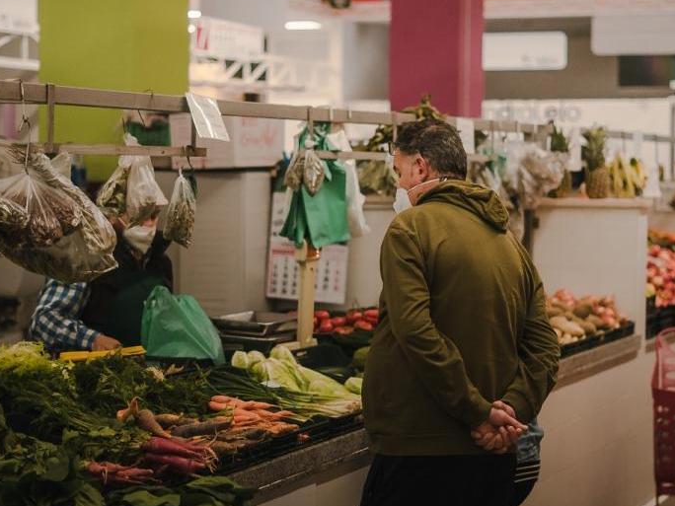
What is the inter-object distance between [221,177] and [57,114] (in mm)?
990

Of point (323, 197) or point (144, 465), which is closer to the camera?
point (144, 465)

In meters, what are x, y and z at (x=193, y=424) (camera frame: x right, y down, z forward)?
(-0.42, 0.51, 3.86)

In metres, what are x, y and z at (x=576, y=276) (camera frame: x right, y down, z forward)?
(1.36, 0.14, 7.34)

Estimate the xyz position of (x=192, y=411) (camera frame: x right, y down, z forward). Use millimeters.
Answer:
(-468, 514, 4213)

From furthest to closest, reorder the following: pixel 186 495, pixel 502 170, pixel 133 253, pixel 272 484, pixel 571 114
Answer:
pixel 571 114 → pixel 502 170 → pixel 133 253 → pixel 272 484 → pixel 186 495

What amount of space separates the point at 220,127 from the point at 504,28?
14430 millimetres

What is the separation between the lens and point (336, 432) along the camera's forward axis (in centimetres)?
435

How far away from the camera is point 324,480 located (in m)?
4.26

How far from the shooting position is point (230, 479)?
3.45m

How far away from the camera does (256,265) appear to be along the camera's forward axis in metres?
7.65

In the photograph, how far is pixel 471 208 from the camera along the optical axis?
3.73 meters

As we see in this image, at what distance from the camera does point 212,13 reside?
13892 mm

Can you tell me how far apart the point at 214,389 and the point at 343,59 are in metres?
14.3

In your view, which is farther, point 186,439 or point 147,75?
point 147,75

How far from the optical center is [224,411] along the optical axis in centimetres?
423

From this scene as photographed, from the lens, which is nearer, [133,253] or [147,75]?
[133,253]

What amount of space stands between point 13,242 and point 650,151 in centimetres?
1630

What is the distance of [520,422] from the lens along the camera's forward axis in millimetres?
3755

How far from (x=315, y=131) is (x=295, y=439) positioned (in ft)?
6.26

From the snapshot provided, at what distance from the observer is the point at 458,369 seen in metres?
3.53

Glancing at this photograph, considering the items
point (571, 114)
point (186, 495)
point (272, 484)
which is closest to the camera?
point (186, 495)

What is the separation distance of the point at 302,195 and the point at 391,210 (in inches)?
60.8
